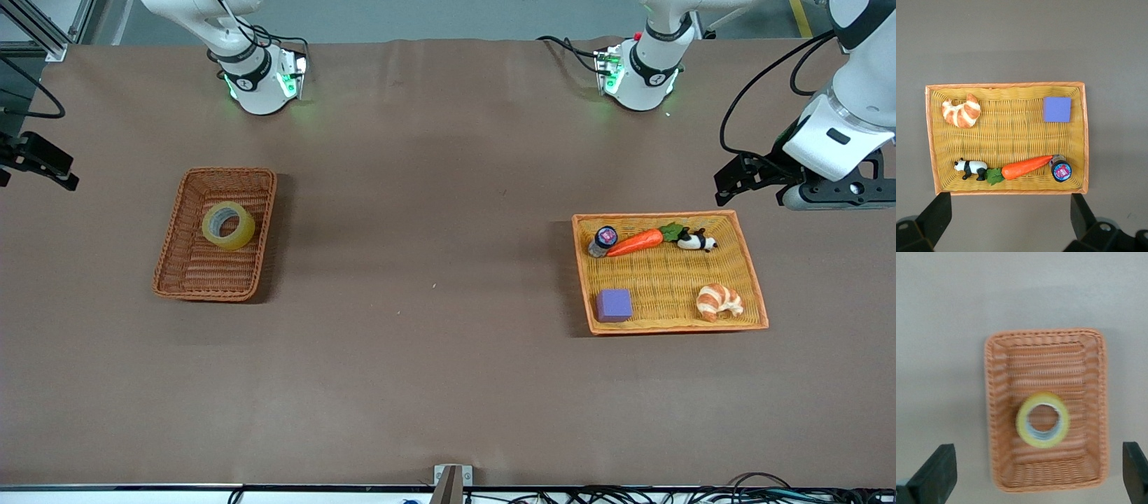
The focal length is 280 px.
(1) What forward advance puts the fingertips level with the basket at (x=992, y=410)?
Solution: It's 16.2 inches.
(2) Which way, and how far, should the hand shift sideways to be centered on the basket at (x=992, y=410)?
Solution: Best guess: 4.8 inches to the left.
